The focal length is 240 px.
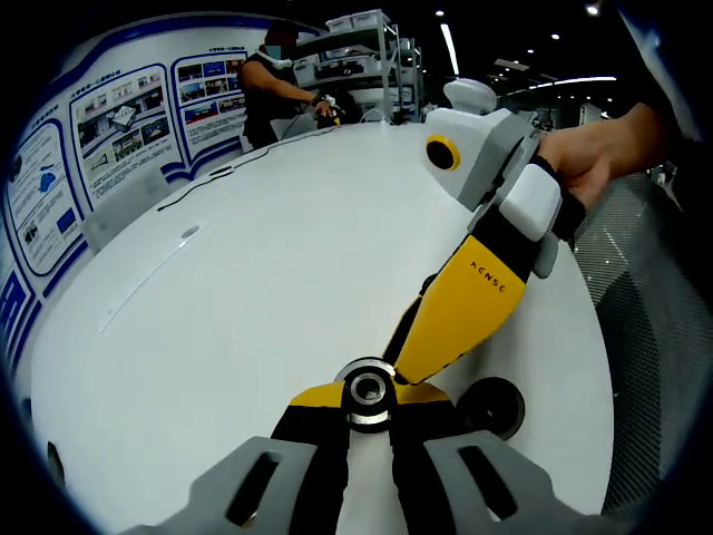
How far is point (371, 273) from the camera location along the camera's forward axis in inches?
8.68

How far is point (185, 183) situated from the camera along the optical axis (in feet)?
5.29

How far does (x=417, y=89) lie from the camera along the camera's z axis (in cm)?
264.0

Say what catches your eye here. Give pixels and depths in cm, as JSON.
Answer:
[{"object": "metal wheel", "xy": [368, 391], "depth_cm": 12.1}]

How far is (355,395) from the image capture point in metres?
0.12

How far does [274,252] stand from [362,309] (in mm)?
137

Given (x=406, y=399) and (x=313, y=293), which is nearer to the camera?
(x=406, y=399)

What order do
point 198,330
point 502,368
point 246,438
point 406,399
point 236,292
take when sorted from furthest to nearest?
1. point 236,292
2. point 198,330
3. point 502,368
4. point 246,438
5. point 406,399

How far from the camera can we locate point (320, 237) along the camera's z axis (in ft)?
0.91

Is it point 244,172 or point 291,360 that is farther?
point 244,172

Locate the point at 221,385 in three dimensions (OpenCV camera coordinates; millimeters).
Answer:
(-106, 84, 140)

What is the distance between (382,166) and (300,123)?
1.15 m

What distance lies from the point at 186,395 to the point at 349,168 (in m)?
0.50

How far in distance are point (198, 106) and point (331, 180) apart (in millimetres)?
2185

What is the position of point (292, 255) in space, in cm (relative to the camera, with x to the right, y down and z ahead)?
(-7.8, -1.9, 25.3)

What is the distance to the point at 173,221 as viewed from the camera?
1.378 ft

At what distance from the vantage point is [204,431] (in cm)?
10.9

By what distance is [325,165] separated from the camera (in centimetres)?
53.5
